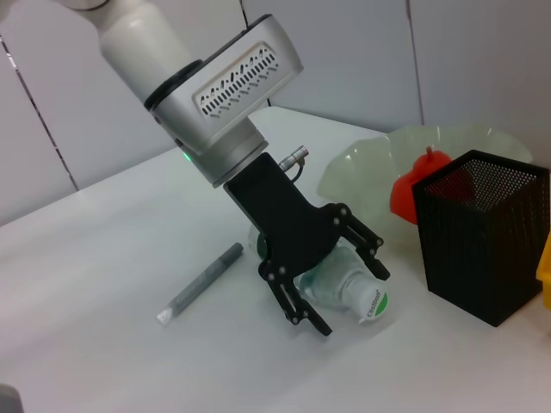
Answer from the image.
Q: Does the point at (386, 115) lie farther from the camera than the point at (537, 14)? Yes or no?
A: Yes
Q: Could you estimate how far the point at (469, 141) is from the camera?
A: Approximately 606 mm
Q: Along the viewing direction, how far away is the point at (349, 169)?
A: Approximately 620 mm
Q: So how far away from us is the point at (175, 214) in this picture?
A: Approximately 731 mm
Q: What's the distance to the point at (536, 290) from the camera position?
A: Approximately 427 mm
